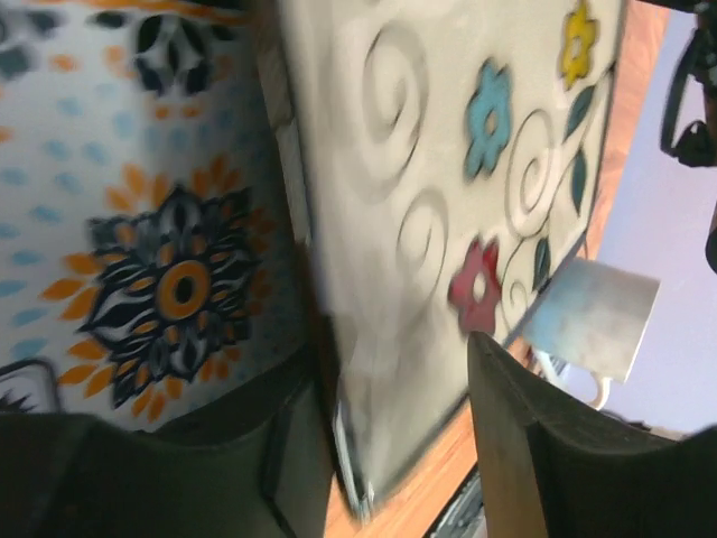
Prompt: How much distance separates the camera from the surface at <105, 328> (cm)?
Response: 8.9 centimetres.

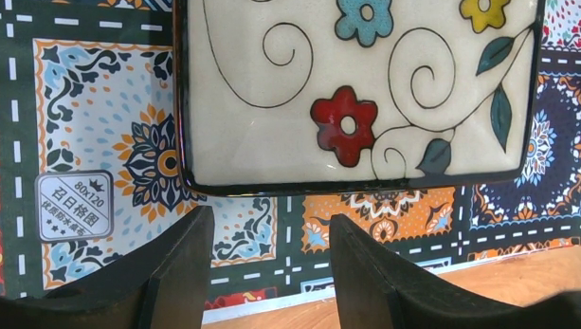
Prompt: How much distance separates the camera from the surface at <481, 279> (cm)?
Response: 28.0 centimetres.

